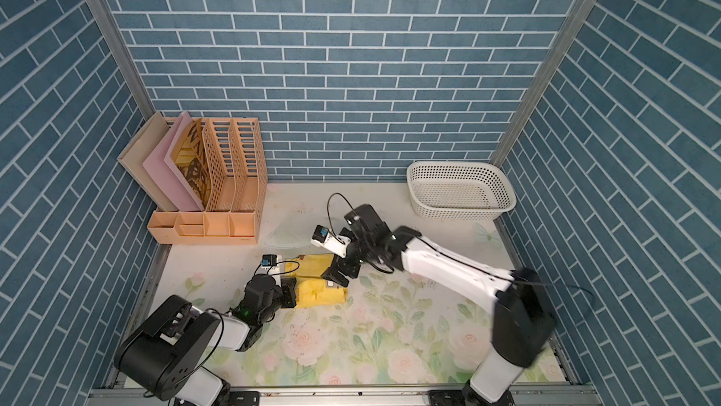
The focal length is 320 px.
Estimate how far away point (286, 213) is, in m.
1.154
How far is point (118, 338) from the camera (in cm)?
88.5
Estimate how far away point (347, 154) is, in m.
1.174
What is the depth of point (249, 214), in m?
1.011
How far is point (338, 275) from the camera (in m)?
0.753
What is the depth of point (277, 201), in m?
1.166
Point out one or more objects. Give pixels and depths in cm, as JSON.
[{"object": "pink board", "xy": [163, 165], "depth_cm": 87.7}, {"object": "yellow black patterned book", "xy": [190, 155], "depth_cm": 100.6}, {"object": "white perforated plastic basket", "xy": [445, 189], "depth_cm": 121.5}, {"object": "orange plastic file organizer", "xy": [236, 209], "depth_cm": 108.5}, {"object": "beige board", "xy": [133, 158], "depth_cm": 88.3}]
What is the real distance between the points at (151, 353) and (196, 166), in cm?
69.4
